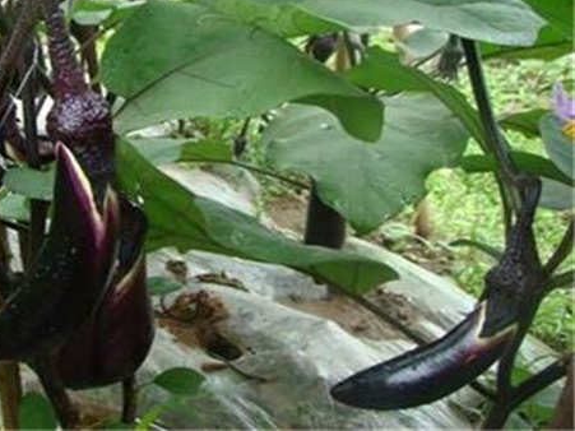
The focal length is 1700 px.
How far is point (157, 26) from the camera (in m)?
1.014
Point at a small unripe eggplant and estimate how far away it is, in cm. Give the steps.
Pixel: (468, 336)
Edge pixels: (384, 409), (539, 182)
Apparent span = sqrt((539 - 384)**2 + (409 - 182)**2) = 275 px
Actual span ~ 16.2 cm
Depth = focal length * actual span / apparent span = 1700 * 16.2 / 275 = 100.1 cm
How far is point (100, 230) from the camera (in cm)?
82.6
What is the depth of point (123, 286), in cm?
92.2
